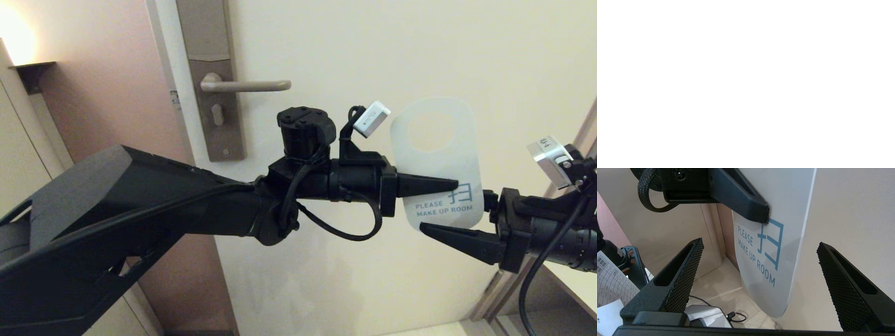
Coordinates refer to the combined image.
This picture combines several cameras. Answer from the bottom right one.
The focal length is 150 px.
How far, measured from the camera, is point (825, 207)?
258 millimetres

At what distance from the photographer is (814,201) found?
267 millimetres

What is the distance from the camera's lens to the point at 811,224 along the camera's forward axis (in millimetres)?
299

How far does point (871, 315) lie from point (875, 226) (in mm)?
212

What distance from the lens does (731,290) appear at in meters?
0.967

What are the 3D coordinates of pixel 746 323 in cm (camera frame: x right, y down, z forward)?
(0.9, 39.2, 83.6)

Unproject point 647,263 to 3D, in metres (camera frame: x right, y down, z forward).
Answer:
(-0.505, 0.057, 0.777)

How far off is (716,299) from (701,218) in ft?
1.644

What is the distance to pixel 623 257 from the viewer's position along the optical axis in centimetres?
47.3

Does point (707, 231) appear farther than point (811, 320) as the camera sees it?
Yes

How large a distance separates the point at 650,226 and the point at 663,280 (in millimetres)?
743

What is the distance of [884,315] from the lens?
2.48 inches

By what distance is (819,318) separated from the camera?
0.467 metres

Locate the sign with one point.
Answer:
[790, 203]

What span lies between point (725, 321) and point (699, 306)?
0.148m

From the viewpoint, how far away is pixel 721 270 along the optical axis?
1075mm

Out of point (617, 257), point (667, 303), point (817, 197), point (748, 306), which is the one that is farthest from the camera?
point (748, 306)

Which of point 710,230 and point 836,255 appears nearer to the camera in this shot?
point 836,255
